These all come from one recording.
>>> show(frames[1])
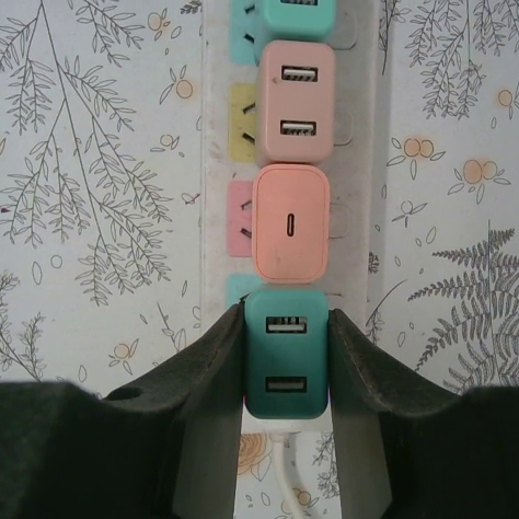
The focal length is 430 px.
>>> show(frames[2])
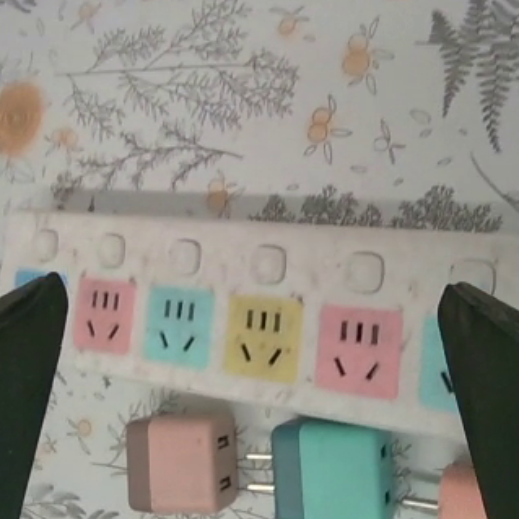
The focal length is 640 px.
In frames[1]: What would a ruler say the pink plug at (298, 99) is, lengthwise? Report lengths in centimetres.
4
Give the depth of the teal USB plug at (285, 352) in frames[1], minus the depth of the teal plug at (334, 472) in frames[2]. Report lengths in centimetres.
-11
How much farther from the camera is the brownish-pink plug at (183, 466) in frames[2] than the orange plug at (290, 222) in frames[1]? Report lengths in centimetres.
13
